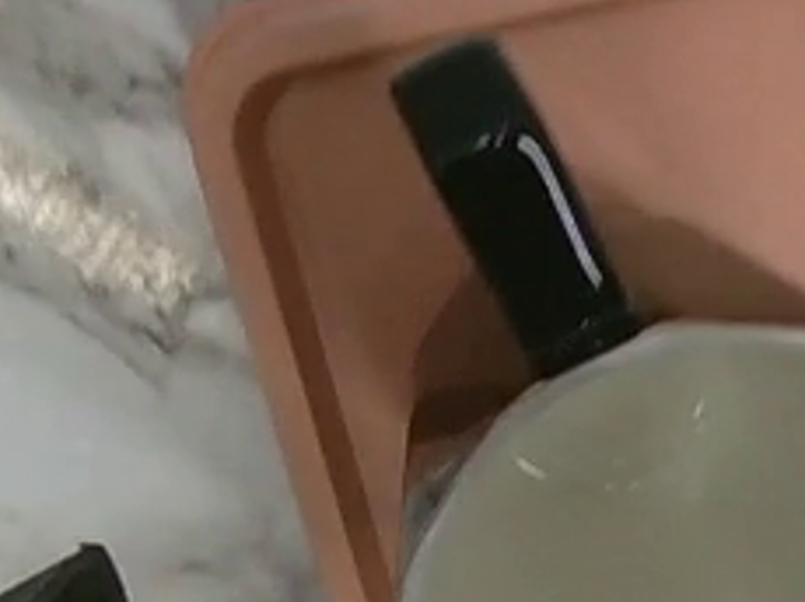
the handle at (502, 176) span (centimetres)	4.1
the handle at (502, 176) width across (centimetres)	1.5
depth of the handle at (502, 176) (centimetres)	16.5
